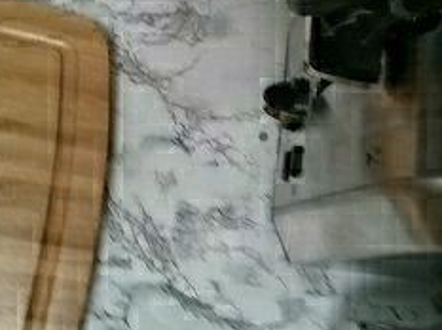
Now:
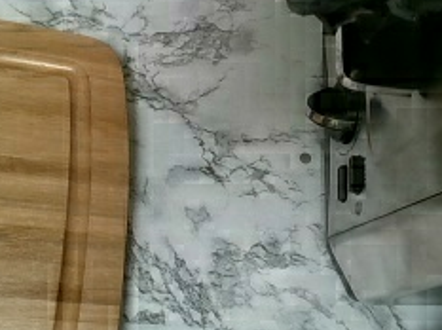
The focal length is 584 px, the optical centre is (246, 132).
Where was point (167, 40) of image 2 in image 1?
[151, 21]
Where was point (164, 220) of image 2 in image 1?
[136, 181]
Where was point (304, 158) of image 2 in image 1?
[262, 136]
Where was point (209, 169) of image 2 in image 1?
[178, 140]
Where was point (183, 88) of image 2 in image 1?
[161, 65]
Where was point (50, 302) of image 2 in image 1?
[35, 244]
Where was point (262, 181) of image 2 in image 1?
[224, 154]
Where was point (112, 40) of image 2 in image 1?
[101, 17]
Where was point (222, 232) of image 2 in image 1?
[186, 195]
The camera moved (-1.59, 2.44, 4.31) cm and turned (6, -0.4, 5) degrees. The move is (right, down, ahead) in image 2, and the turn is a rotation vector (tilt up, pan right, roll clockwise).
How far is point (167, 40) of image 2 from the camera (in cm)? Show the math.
In image 1: (151, 21)
Lens distortion: small
Corrected for the turn = (151, 21) rotated by (-6, 0.4, -5) degrees = (150, 92)
Parallax in y = 92 - 40 = 52 px
Pixels from centre = 92 - 132 = -40 px
Depth = (focal length * move down - pixels from centre * move ahead) / parallax = (584 * 2.44 - (-40) * 4.31) / 52 = (1424.96 - (-172.4)) / 52 = 1597.36 / 52 = 30.7 cm
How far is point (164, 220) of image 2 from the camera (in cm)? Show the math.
In image 1: (136, 181)
Lens distortion: small
Corrected for the turn = (136, 181) rotated by (-6, 0.4, -5) degrees = (146, 253)
Parallax in y = 253 - 220 = 33 px
Pixels from centre = 253 - 132 = 121 px
Depth = (focal length * move down - pixels from centre * move ahead) / parallax = (584 * 2.44 - 121 * 4.31) / 33 = (1424.96 - 521.51) / 33 = 903.45 / 33 = 27.4 cm
